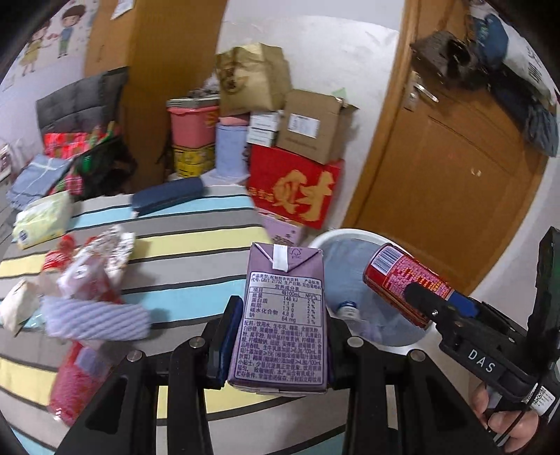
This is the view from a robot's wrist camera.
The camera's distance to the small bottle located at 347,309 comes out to 375mm.
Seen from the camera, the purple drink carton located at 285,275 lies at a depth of 94mm.
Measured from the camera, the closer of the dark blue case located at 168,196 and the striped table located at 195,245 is the striped table.
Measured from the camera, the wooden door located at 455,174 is 629mm away.
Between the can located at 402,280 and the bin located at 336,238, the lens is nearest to the can.
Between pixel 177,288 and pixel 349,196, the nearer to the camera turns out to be pixel 177,288.
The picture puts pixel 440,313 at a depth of 111mm.
